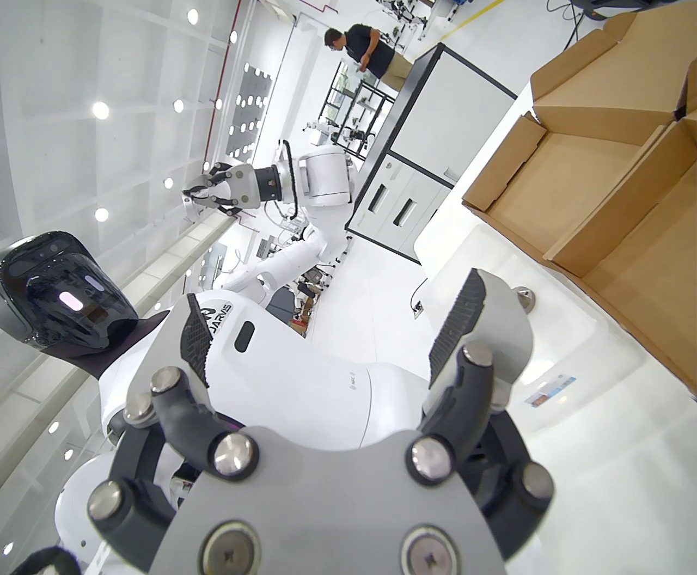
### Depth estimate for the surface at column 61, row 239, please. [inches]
approx. 16.8 inches

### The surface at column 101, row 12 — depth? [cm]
approx. 314.2 centimetres

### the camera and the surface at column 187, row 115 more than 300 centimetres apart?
yes

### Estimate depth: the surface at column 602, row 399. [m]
approx. 0.279 metres

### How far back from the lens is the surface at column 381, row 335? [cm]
approx. 269.6 centimetres

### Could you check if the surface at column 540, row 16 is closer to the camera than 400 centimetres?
yes

